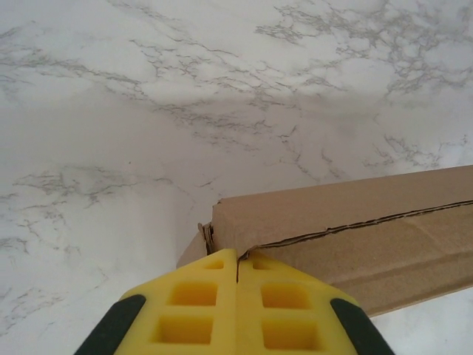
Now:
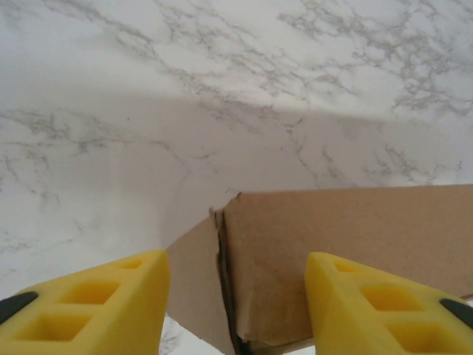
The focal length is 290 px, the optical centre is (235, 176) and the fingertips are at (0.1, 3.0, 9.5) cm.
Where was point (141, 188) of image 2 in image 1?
[153, 226]
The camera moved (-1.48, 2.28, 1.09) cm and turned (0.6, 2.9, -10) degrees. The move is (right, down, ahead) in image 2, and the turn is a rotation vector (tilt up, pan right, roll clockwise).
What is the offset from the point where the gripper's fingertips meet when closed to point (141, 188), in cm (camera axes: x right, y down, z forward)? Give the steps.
In image 1: (153, 226)
Lens distortion: small
Corrected for the turn = (153, 226) rotated by (-0.6, -2.9, 10) degrees = (129, 213)
Shift in y = 213 - 188 = 25 px
Pixels from centre = 213 - 176 = 37 px
Depth = (focal length * move down - pixels from centre * move ahead) / shift = (290 * 2.28 - 37 * 1.09) / 25 = (661.2 - 40.33) / 25 = 620.87 / 25 = 24.8 cm
Right of the camera = (x - centre x) * depth / focal length = (141 - 235) * 24.8 / 290 = -8.0 cm
Down from the camera = (y - centre y) * depth / focal length = (188 - 176) * 24.8 / 290 = 1.0 cm
From the fingertips = (right, down, depth) - fingertips = (-8.0, 1.0, 24.8) - (0.1, 3.0, 9.5) = (-8.1, -2.0, 15.3) cm
Between the fingers? no
